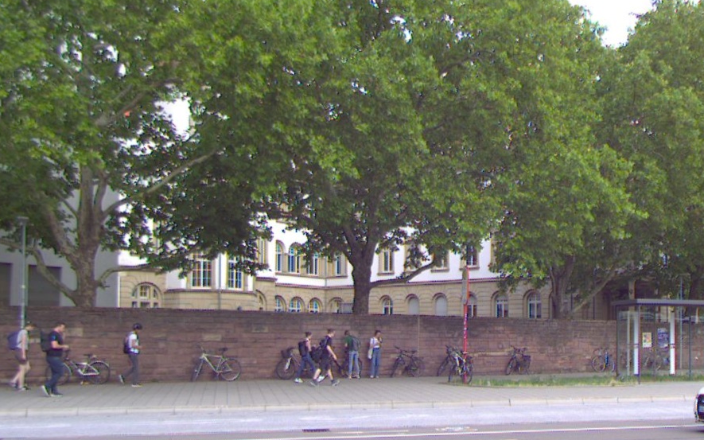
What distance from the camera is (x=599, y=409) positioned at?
16913 mm

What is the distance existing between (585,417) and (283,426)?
612cm

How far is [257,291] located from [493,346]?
34223 mm

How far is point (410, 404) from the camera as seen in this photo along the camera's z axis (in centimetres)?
1812

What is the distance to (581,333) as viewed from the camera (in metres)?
33.7

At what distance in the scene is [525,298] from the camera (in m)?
58.1

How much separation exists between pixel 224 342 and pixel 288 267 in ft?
145

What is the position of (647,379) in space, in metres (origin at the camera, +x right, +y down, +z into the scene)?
(8.90, 4.57, 22.48)

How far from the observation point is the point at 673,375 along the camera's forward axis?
78.4 feet

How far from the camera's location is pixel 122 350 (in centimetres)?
2286

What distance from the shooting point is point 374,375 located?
24.6 metres

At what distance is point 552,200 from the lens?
1083 inches

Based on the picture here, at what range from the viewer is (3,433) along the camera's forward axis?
1432 centimetres

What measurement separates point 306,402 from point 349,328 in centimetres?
945

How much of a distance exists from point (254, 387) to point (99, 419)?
217 inches

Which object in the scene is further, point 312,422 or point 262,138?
point 262,138

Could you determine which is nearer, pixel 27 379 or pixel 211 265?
pixel 27 379

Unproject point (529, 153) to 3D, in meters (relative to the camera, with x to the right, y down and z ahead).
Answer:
(5.76, -2.05, 25.27)

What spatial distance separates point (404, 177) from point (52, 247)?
13.1 meters

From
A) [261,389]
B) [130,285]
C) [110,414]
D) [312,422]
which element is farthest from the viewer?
[130,285]

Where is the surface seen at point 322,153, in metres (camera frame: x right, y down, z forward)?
(-0.70, -1.61, 20.60)

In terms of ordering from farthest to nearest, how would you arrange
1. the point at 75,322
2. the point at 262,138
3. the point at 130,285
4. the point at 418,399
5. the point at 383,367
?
1. the point at 130,285
2. the point at 383,367
3. the point at 75,322
4. the point at 262,138
5. the point at 418,399

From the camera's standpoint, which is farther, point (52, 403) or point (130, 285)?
point (130, 285)
